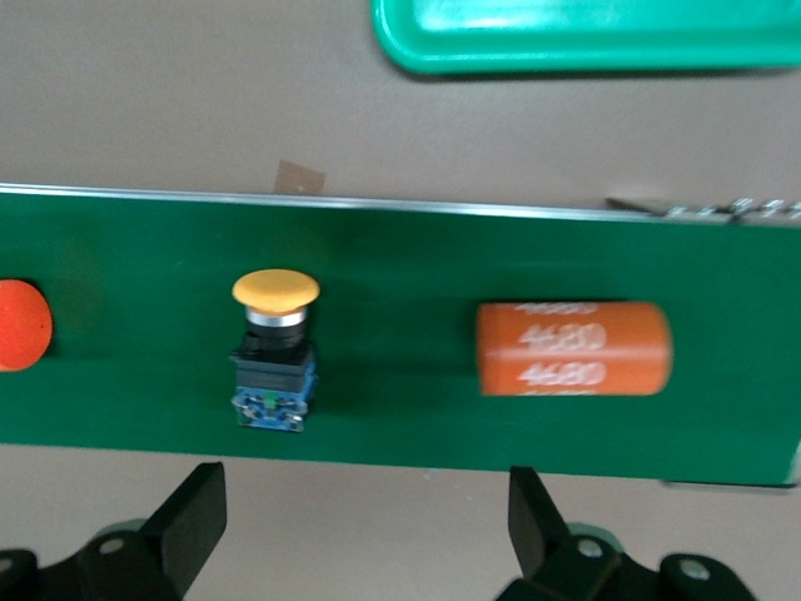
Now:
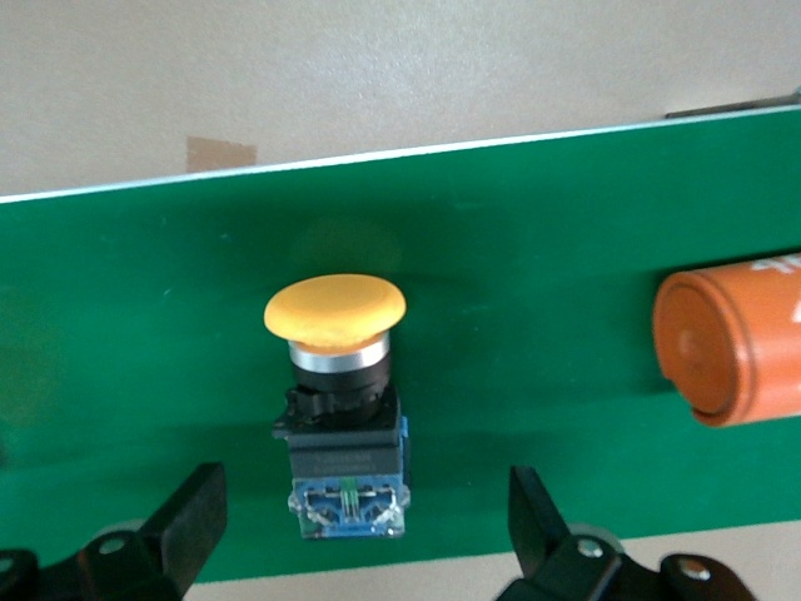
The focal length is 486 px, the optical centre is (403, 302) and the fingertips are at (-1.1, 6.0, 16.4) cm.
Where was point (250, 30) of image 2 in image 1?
[336, 97]
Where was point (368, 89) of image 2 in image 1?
[408, 149]
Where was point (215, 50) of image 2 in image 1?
[309, 108]
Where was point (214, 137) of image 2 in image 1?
[298, 163]
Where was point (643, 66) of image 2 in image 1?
[597, 164]
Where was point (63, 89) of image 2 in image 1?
[205, 119]
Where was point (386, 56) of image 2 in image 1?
[423, 131]
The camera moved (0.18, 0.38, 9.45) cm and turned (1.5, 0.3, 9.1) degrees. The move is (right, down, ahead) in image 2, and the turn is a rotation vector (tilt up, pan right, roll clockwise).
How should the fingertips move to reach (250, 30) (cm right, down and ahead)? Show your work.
Match in image 1: (336, 97)
Lens distortion: small
With the camera's turn undone = (336, 97) rotated by (-1.5, -0.3, -9.1) degrees = (304, 125)
Disparity in y = 125 − 30 = 95 px
Pixels from centre = 125 − 302 = -177 px
Depth = (focal length × move down − pixels from centre × move ahead) / disparity = (486 × 0.38 − (-177) × 9.45) / 95 = (184.68 − (-1672.65)) / 95 = 1857.33 / 95 = 19.6 cm
Right of the camera = (x − centre x) × depth / focal length = (250 − 403) × 19.6 / 486 = -6.2 cm
Down from the camera = (y − centre y) × depth / focal length = (30 − 302) × 19.6 / 486 = -11.0 cm
Offset = (right, down, depth) − fingertips = (-6.2, -11.0, 19.6) − (-1.1, 6.0, 16.4) = (-5.1, -17.0, 3.2) cm
Between the fingers? no
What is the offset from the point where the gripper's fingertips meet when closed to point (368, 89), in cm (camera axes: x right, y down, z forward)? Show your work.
Match in image 1: (408, 149)
Lens distortion: small
With the camera's turn undone = (408, 149) rotated by (-1.5, -0.3, -9.1) degrees = (382, 164)
Disparity in y = 164 − 89 = 75 px
Pixels from centre = 164 − 302 = -138 px
Depth = (focal length × move down − pixels from centre × move ahead) / disparity = (486 × 0.38 − (-138) × 9.45) / 75 = (184.68 − (-1304.1)) / 75 = 1488.78 / 75 = 19.9 cm
Right of the camera = (x − centre x) × depth / focal length = (368 − 403) × 19.9 / 486 = -1.4 cm
Down from the camera = (y − centre y) × depth / focal length = (89 − 302) × 19.9 / 486 = -8.7 cm
Offset = (right, down, depth) − fingertips = (-1.4, -8.7, 19.9) − (-1.1, 6.0, 16.4) = (-0.3, -14.7, 3.5) cm
Between the fingers? no
